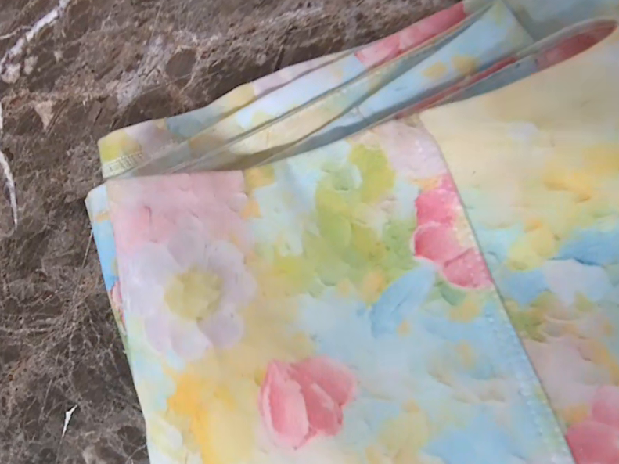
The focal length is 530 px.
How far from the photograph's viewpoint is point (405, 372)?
0.195 m

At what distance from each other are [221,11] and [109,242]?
4.52 inches

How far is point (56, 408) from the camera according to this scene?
0.258 metres

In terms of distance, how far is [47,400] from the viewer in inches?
10.21

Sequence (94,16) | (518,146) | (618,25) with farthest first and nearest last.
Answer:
(94,16)
(518,146)
(618,25)

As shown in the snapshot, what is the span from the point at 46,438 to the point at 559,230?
0.250 meters

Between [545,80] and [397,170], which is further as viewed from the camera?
[397,170]

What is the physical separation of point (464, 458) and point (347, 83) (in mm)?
132

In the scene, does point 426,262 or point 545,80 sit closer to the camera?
point 545,80

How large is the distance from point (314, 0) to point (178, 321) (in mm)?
143

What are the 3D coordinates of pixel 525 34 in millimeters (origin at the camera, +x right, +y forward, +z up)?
(66, 192, 60)

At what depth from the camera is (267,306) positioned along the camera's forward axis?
20.3cm

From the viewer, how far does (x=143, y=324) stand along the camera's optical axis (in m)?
0.200

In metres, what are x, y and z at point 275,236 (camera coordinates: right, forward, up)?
(-0.015, 0.211, -0.002)

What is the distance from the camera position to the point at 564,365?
7.45 inches

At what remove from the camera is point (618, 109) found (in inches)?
6.87

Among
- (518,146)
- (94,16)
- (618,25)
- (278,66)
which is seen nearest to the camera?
(618,25)

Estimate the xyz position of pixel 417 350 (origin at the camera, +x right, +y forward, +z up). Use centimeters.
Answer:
(3.5, 19.7, -3.8)

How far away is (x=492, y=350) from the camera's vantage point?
194mm

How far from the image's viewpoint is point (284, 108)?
22.6 centimetres

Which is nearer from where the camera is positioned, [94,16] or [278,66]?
[278,66]

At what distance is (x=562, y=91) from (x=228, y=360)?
13.2 cm

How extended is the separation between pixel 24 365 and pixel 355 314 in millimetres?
186
